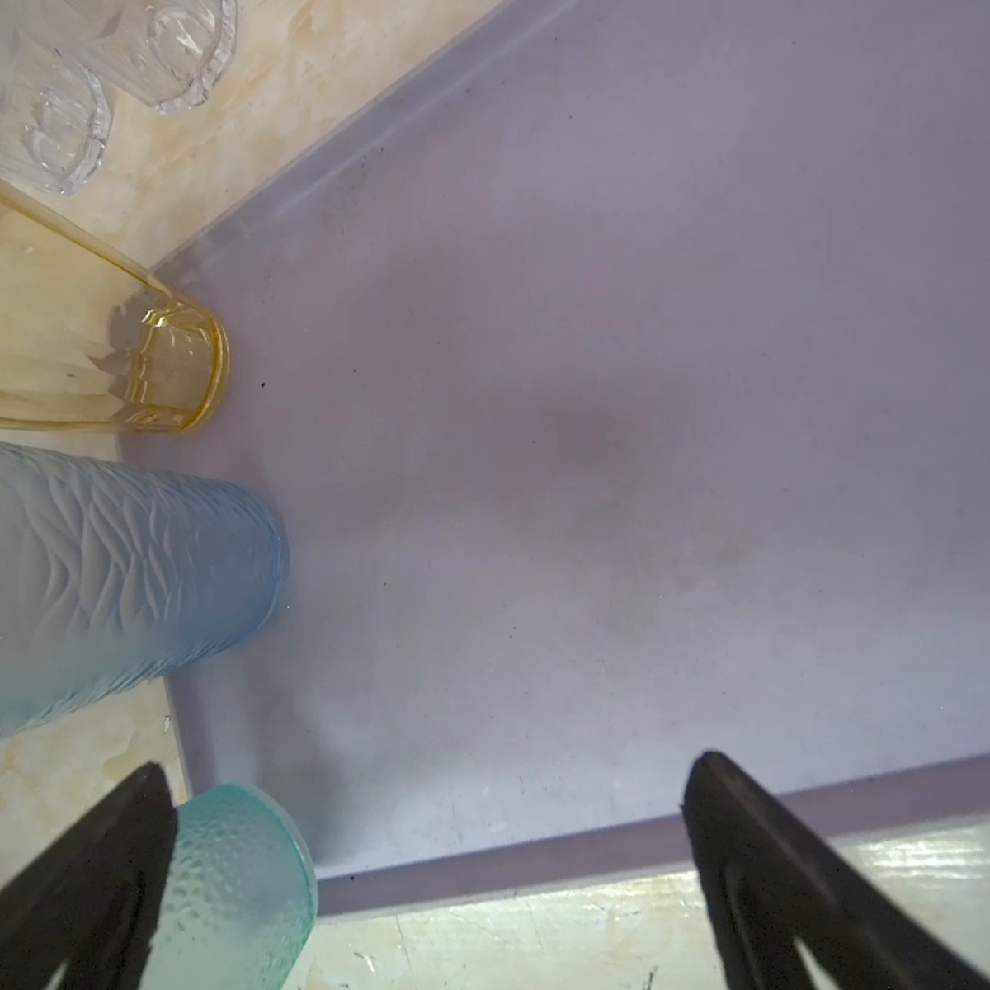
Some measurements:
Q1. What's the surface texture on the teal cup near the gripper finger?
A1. Small raised bumps

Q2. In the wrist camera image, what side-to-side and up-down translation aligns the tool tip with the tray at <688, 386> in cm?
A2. right 8.5 cm, up 3.0 cm

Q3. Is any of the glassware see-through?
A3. Yes, some of it is clear enough to see through.

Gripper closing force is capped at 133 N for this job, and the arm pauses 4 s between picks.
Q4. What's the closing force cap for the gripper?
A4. The closing force is capped at 133 N.

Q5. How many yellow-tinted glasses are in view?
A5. Just one

